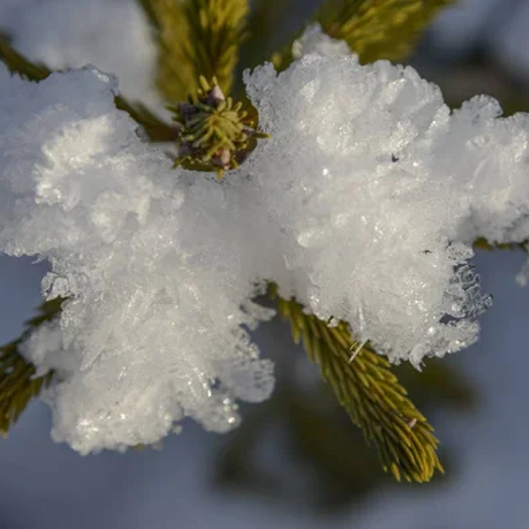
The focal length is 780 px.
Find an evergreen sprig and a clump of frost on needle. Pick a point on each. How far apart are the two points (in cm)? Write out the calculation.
Evergreen sprig: pixel (368, 393), depth ≈ 19.8 cm
Clump of frost on needle: pixel (272, 217), depth ≈ 18.3 cm
Offset across the image ≈ 5.0 cm
Depth offset = 19.8 − 18.3 = 1.5 cm
Distance = √(offset across the image² + depth offset²) = √(5.0² + 1.5²) = 5.2 cm
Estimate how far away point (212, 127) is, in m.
0.17
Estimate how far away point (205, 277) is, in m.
0.19
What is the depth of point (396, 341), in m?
0.19
